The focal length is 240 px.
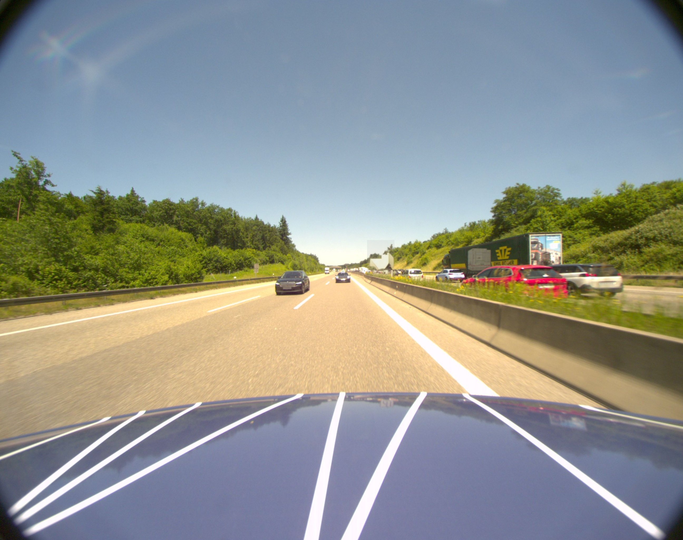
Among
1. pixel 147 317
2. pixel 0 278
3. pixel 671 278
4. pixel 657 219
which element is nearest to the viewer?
pixel 147 317

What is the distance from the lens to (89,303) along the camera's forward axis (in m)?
12.8

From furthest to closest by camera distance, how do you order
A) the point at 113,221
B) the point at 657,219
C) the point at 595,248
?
the point at 113,221 → the point at 595,248 → the point at 657,219

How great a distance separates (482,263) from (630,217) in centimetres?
1706

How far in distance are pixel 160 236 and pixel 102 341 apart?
212ft

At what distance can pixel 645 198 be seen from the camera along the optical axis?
25.1 meters

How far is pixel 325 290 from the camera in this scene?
63.9 feet

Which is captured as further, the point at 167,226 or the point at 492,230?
the point at 167,226

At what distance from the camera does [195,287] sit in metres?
22.8

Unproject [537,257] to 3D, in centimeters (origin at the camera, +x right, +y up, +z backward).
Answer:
(1441, 112, -1777)

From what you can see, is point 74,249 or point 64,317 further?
point 74,249

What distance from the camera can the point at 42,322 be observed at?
9.10m

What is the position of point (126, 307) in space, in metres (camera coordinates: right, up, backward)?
(-11.68, -1.85, -12.93)

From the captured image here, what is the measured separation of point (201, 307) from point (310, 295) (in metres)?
6.53

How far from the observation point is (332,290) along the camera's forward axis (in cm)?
1946

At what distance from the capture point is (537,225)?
34.5m

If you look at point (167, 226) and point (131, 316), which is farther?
point (167, 226)

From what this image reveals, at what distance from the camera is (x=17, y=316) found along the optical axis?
964cm

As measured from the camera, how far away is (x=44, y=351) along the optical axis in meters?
5.53

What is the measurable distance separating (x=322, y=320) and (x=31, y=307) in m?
13.5

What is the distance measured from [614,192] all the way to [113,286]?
5134 cm

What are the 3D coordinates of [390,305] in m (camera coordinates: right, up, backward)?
(2.16, -1.49, -10.79)

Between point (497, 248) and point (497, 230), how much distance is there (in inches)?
1276
